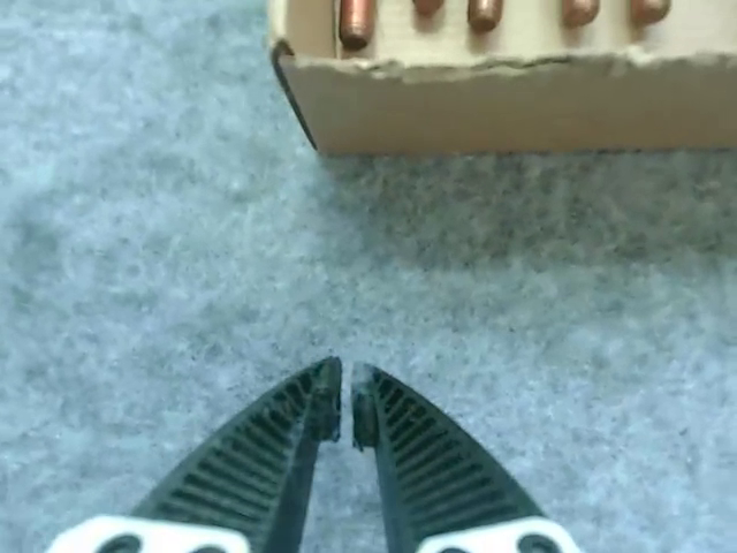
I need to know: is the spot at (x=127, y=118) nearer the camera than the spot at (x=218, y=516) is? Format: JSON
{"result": false}

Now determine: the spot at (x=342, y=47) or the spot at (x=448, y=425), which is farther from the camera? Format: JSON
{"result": "spot at (x=342, y=47)"}

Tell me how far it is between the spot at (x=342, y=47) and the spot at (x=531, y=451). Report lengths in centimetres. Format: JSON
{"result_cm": 12.2}

